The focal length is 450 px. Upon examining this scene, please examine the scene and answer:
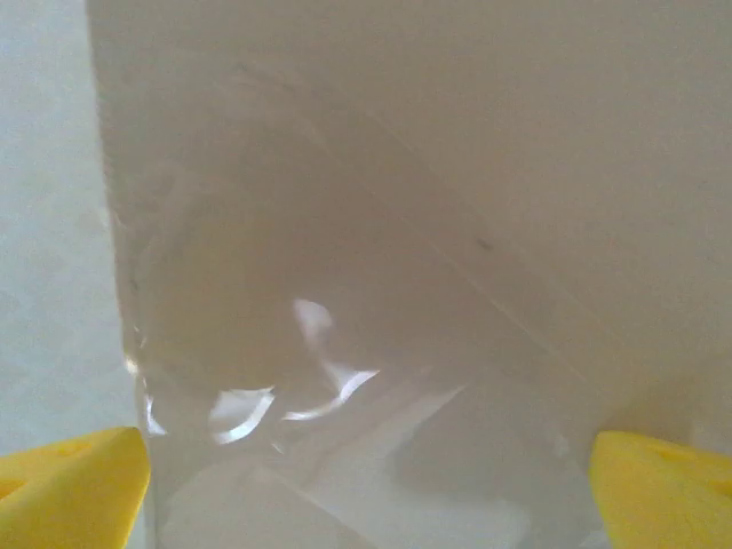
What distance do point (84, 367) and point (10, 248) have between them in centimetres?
12.1

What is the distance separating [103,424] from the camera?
0.43 m

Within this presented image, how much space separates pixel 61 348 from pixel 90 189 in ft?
0.48

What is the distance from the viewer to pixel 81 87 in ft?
1.19

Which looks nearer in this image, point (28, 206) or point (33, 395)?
point (28, 206)

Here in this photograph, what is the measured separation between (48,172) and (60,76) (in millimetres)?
77

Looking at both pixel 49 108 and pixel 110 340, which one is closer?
pixel 49 108

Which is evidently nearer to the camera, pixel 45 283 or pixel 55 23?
pixel 55 23

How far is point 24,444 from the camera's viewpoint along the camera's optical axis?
1.336 ft

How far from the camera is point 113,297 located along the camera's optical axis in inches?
16.16

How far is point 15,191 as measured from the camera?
359 mm

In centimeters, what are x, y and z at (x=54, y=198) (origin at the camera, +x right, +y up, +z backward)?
(-26.0, 6.7, -37.2)

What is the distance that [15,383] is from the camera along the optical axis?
392 mm

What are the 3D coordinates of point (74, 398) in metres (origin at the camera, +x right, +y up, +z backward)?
(-0.272, -0.113, -0.417)

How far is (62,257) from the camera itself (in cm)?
38.5

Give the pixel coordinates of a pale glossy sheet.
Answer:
[344, 503]

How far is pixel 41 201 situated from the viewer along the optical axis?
369 mm

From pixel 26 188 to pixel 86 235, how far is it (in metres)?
0.06
